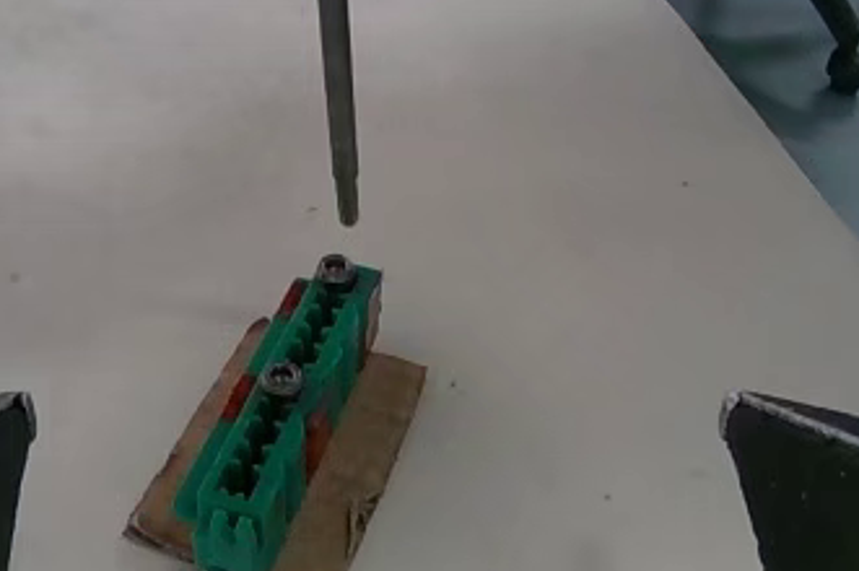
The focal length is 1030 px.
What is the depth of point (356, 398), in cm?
14.3
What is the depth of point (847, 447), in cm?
8.1
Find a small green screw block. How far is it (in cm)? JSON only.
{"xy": [253, 471], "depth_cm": 12.5}
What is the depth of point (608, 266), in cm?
16.5
